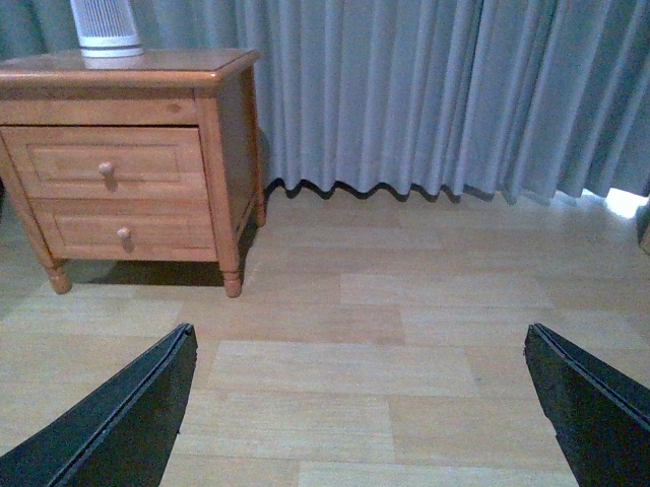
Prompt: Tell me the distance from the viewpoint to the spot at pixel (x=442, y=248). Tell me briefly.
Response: Roughly 45.8 inches from the viewpoint.

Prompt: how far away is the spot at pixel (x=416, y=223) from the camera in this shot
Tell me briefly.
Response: About 51.0 inches from the camera.

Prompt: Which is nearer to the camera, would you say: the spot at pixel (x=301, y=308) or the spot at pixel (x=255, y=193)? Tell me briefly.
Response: The spot at pixel (x=301, y=308), by the look of it.

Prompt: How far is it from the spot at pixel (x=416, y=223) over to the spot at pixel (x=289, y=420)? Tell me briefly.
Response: My estimate is 31.4 inches.

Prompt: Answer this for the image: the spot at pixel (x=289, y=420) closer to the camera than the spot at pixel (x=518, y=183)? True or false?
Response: true

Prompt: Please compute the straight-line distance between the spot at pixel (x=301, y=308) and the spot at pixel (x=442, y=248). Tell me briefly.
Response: That's roughly 18.6 inches.

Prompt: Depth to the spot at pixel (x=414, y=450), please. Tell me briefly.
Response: It's about 25.0 inches away.

